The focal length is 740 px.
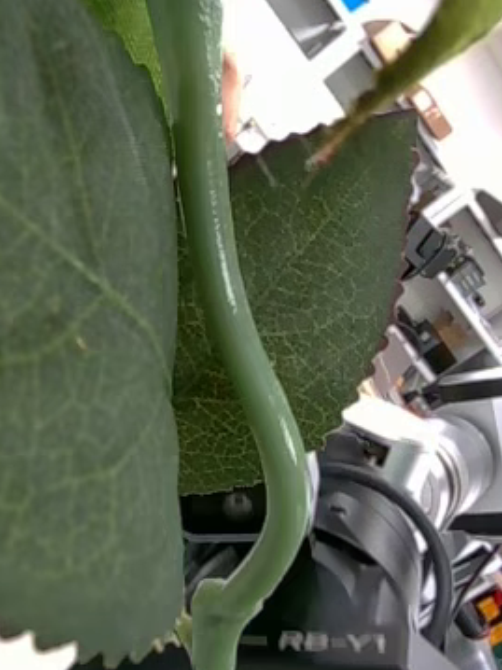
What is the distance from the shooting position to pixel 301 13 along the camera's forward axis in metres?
4.941

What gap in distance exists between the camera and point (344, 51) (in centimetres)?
510.8

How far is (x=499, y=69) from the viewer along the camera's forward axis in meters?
5.661

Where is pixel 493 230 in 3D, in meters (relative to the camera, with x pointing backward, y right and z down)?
(-5.755, 1.875, -0.811)

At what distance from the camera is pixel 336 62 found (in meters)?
5.188

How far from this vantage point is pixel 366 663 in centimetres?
18.2

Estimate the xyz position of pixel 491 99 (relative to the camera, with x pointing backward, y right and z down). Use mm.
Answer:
(-5668, 1837, -1802)

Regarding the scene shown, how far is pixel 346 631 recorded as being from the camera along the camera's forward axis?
0.194m

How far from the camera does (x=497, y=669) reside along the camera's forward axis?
16.072 feet

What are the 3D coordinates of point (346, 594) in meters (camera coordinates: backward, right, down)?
(-0.210, 0.027, 0.074)

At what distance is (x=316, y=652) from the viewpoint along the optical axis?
7.40 inches

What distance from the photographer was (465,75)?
5.575 m
